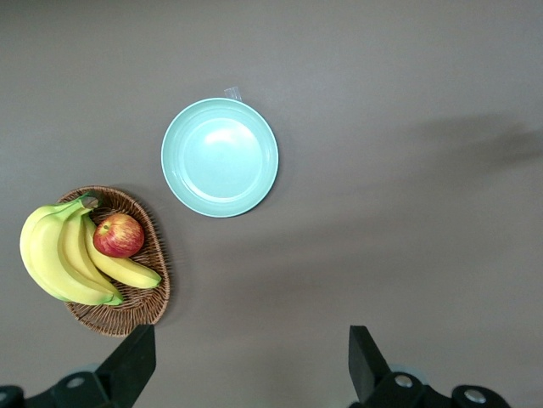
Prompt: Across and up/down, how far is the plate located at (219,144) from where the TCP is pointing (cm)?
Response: Roughly 8.5 cm left and 13.4 cm up.

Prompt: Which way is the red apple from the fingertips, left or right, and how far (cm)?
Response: 24.3 cm left to line up with the red apple.

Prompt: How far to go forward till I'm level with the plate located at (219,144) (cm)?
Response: Still 41.4 cm.

